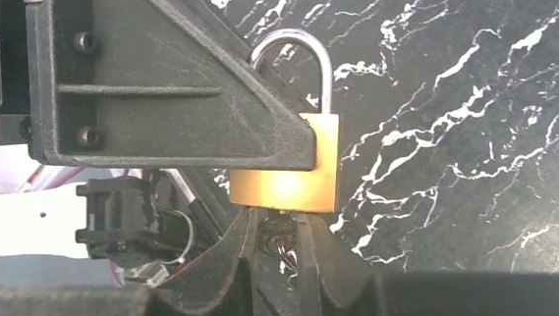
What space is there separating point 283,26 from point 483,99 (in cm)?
27.3

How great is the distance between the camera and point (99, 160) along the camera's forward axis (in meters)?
0.134

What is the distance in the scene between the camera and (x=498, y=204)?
380 mm

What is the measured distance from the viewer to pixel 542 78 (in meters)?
0.395

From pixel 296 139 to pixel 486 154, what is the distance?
0.332 m

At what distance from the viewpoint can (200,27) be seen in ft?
0.421

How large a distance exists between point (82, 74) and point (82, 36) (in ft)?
0.037

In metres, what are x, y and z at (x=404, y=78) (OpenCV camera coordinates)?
(0.136, -0.087, 0.462)

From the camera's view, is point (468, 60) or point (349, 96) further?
point (349, 96)

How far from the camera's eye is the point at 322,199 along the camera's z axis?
0.428 ft

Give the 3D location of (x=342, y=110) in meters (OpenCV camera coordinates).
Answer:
(0.072, -0.054, 0.486)

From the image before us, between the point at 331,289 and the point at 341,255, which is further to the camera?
the point at 341,255

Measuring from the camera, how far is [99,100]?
0.457 ft

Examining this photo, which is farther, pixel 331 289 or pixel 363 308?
pixel 331 289

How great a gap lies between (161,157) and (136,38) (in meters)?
0.038

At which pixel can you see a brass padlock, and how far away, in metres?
[286, 177], 0.133 metres

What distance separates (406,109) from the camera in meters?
0.449

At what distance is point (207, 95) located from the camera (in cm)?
13.1
